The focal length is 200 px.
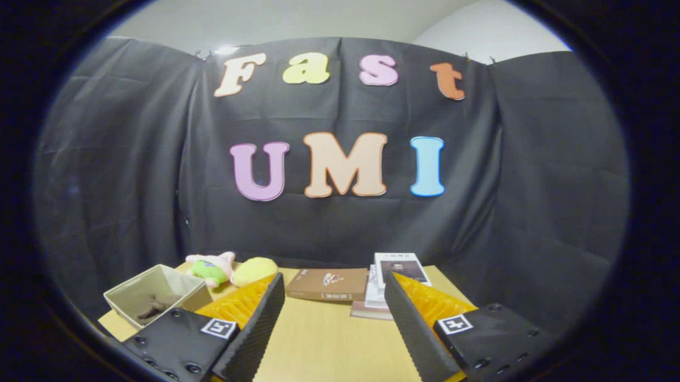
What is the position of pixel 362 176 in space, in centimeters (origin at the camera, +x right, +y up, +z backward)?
(9.5, 7.2, -84.5)

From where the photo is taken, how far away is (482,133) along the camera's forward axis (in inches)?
27.56

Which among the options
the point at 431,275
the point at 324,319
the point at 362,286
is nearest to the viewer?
the point at 324,319

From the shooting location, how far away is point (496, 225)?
0.707 m

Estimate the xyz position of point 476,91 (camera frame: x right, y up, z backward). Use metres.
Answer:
(0.641, 0.547, -0.692)

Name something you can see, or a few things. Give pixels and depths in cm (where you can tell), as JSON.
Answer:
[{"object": "round yellow plush", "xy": [254, 270], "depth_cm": 57.4}, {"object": "brown hardcover book", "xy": [327, 284], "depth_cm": 57.9}, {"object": "pink-and-green plush toy", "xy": [211, 268], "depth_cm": 55.5}, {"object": "off-white fabric bin", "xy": [152, 294]}]

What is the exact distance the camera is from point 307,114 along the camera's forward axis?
2.800ft

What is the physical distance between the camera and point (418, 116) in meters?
0.790

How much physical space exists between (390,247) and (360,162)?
1.462ft

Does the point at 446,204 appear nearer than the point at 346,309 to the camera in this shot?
No

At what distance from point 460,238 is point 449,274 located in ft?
0.730

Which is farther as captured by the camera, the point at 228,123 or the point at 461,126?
the point at 228,123

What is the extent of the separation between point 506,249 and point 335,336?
30.26 inches

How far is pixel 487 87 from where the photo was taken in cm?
66.0

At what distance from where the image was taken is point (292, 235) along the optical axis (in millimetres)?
901

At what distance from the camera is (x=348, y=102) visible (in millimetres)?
832

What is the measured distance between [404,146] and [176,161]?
1.119 metres

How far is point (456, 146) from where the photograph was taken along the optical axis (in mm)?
762
